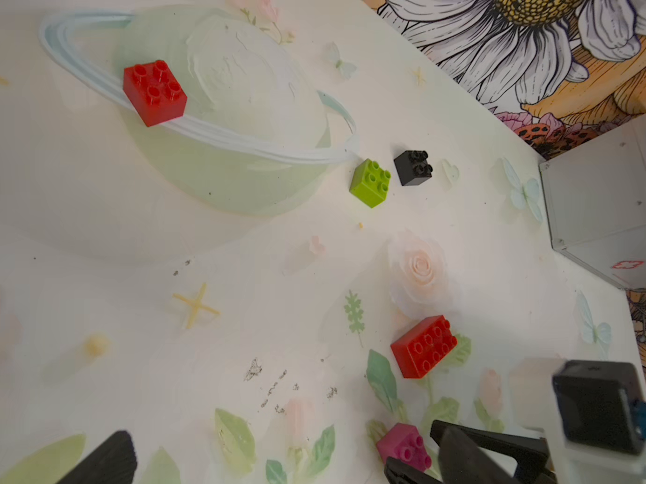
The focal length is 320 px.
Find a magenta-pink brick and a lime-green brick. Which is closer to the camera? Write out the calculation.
Magenta-pink brick: at (400, 445), depth ≈ 25.4 cm
Lime-green brick: at (370, 185), depth ≈ 31.0 cm
Depths: 25.4 < 31.0
Closer to the camera: magenta-pink brick
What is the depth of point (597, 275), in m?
0.567
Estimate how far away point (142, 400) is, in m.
0.191
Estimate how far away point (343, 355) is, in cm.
26.8
